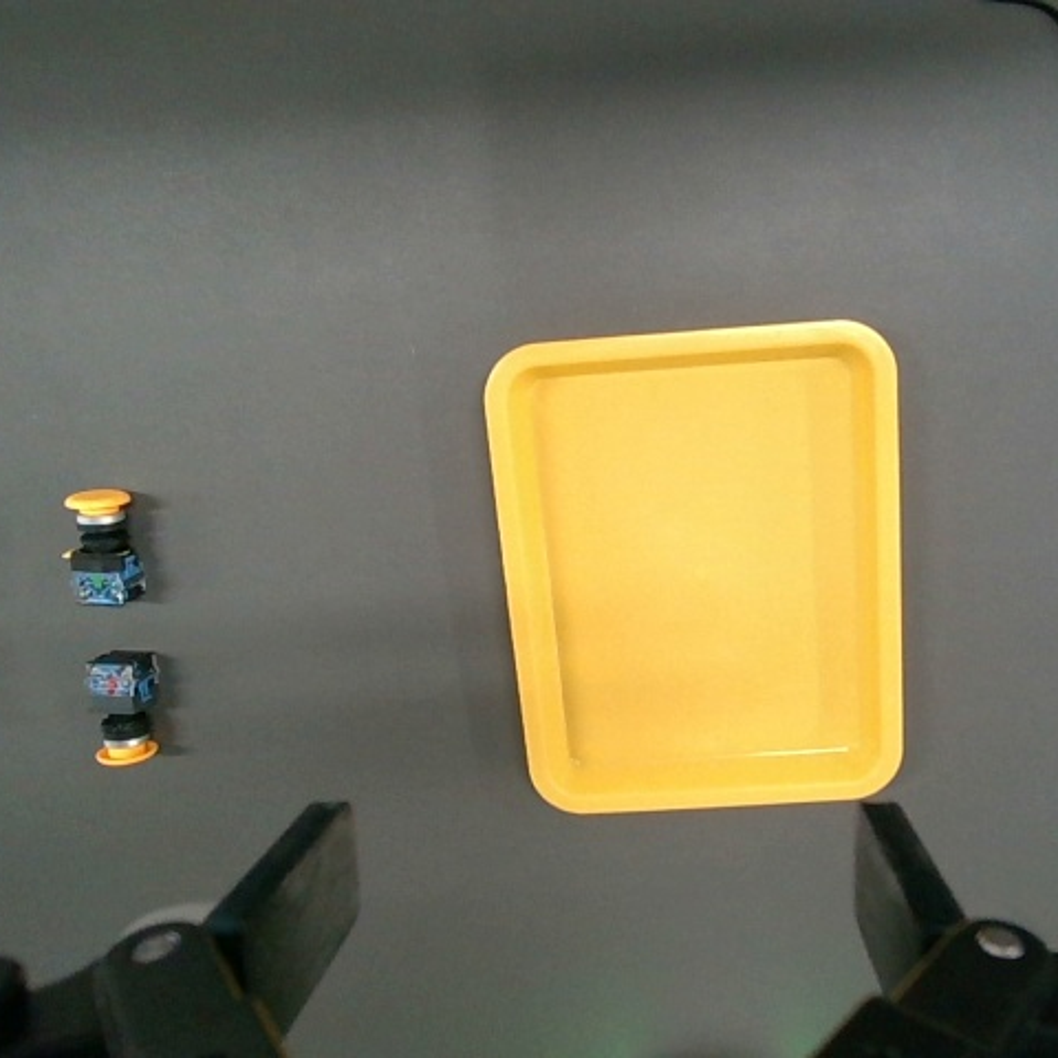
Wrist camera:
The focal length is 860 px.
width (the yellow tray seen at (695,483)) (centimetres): 27
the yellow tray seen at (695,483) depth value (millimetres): 589
